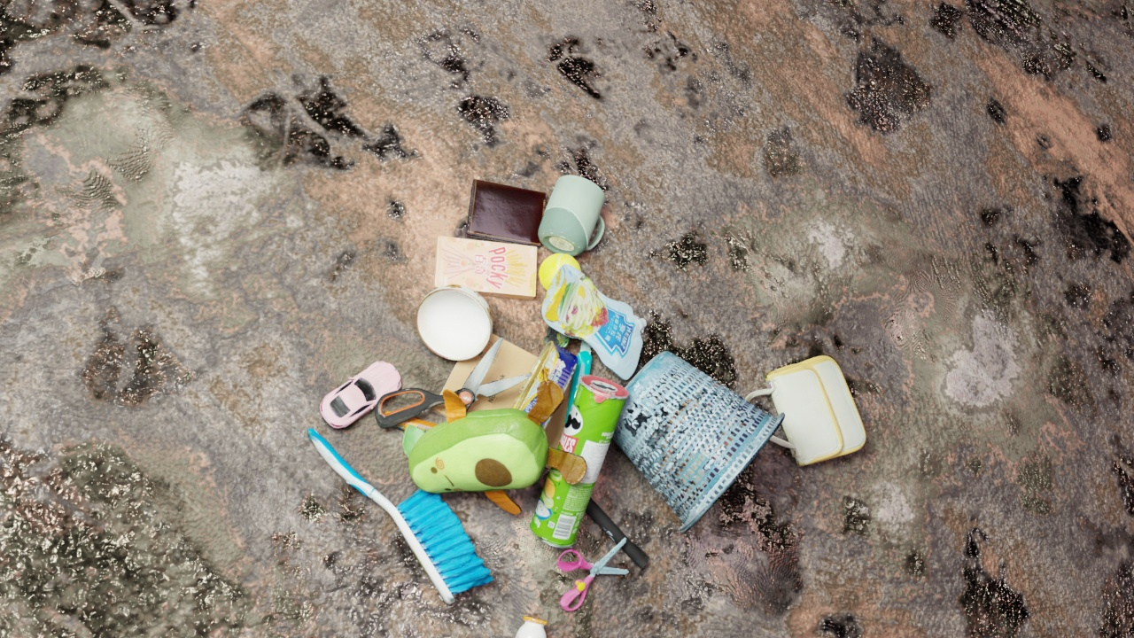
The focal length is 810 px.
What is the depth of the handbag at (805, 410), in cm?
131.0
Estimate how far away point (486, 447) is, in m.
1.038
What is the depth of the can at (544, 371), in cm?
119.2
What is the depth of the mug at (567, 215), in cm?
129.3
